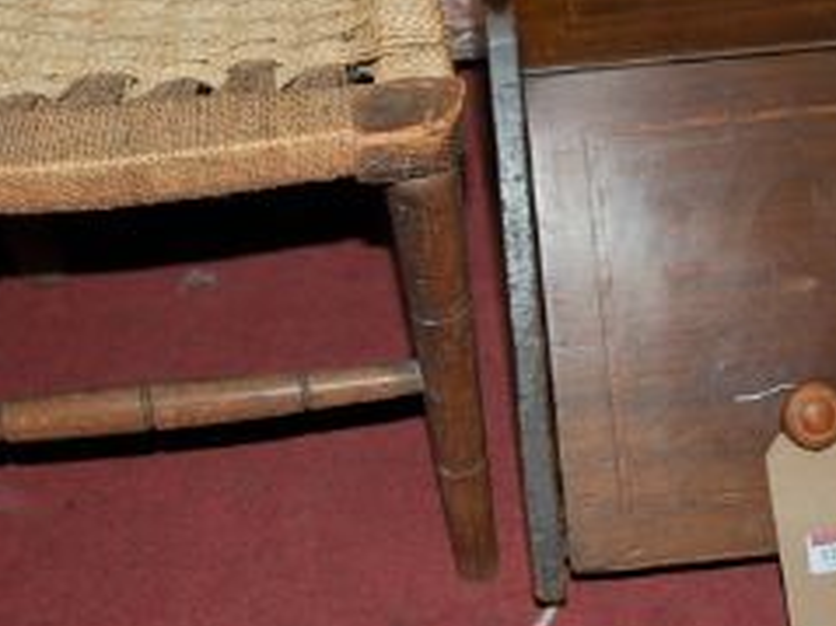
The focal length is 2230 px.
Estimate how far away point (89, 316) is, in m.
1.593
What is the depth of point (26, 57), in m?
1.240
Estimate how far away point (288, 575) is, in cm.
140.4
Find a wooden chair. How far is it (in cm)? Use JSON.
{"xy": [103, 85], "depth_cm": 120.3}
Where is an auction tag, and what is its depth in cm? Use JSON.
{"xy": [830, 540], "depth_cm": 127.8}
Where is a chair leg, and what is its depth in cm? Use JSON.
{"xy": [445, 358], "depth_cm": 123.0}
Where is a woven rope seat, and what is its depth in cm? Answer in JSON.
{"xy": [110, 40], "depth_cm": 124.9}
